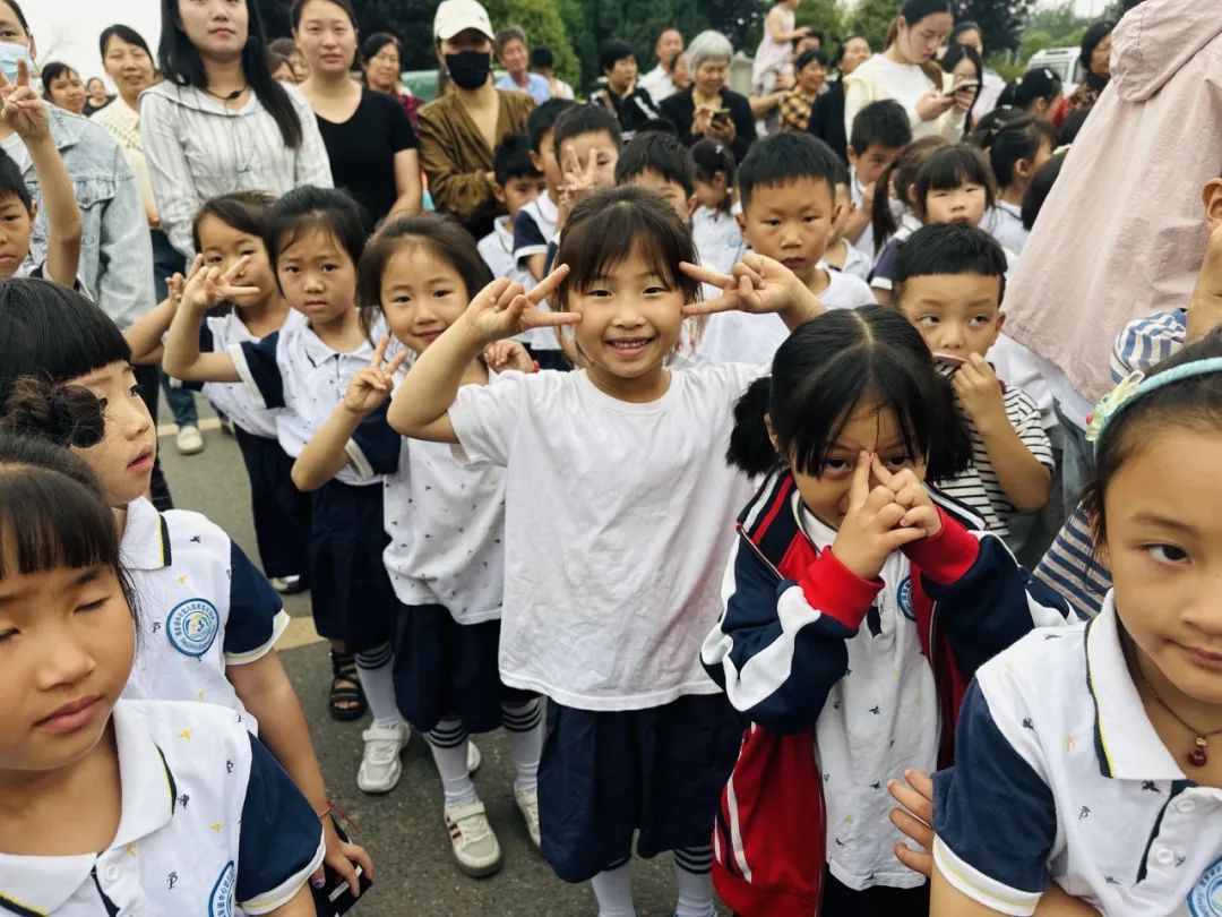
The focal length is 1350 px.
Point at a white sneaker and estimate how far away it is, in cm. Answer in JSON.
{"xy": [473, 839], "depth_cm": 224.3}
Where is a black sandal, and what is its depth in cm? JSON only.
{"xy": [346, 688], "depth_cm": 267.9}
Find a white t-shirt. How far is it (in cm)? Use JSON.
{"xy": [875, 728], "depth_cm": 161.2}
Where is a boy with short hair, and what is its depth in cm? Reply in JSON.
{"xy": [961, 346], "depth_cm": 212.9}
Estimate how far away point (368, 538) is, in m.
2.33
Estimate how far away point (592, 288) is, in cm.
186.9
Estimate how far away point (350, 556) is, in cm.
232.9
